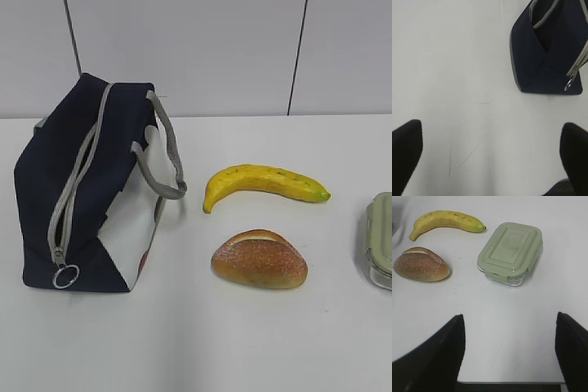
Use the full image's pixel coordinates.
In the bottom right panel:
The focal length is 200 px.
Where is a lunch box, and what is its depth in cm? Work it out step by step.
Location: (510, 252)
Opposite edges: (488, 240), (534, 264)
Span in pixels = sqrt((534 - 488)^2 + (264 - 240)^2) = 52 px
Actual span ≈ 10.6 cm
Distance = focal length * actual span / span in pixels = 200 * 10.6 / 52 = 40.8 cm
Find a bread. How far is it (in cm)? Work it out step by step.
Location: (420, 264)
Opposite edges: (418, 281), (425, 248)
Span in pixels = sqrt((425 - 418)^2 + (281 - 248)^2) = 34 px
Actual span ≈ 7.0 cm
Distance = focal length * actual span / span in pixels = 200 * 7.0 / 34 = 41.2 cm
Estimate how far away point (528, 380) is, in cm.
31.0
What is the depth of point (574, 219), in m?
0.514
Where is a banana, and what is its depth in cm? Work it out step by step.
Location: (446, 221)
Opposite edges: (413, 227), (478, 219)
Span in pixels = sqrt((478 - 413)^2 + (227 - 219)^2) = 65 px
Actual span ≈ 16.7 cm
Distance = focal length * actual span / span in pixels = 200 * 16.7 / 65 = 51.4 cm
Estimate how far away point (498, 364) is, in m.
0.327
